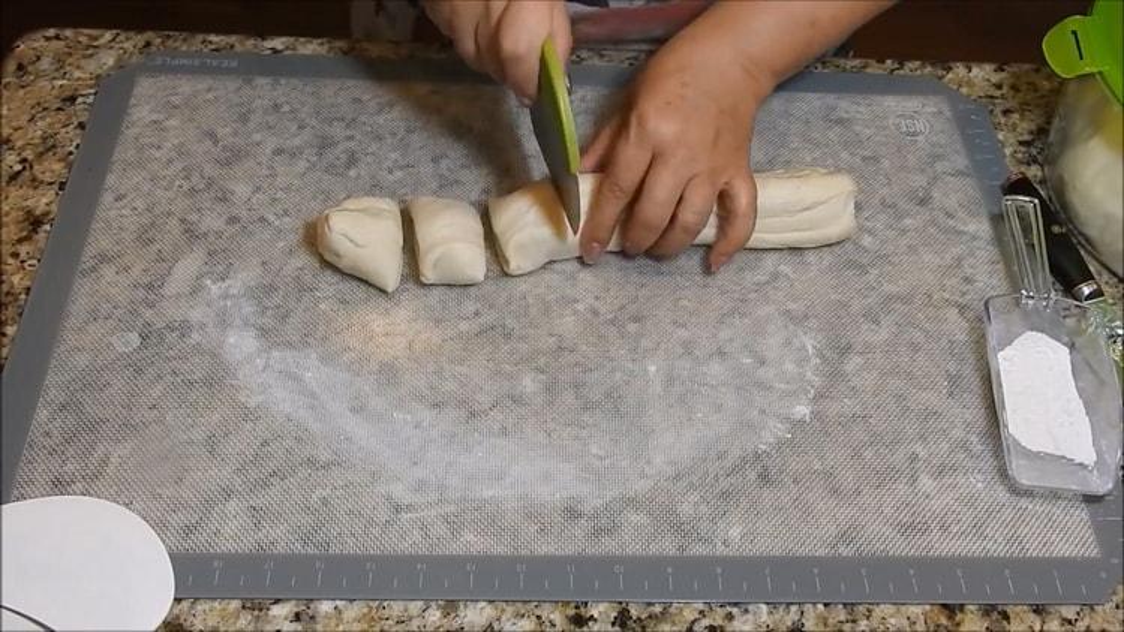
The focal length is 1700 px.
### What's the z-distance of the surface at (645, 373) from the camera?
36.7in

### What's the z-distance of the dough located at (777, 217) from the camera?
38.6in

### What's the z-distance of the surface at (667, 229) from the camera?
37.9in

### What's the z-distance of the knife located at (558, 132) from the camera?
35.7in

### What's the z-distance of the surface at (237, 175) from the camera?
39.6in

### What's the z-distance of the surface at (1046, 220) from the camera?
38.8in

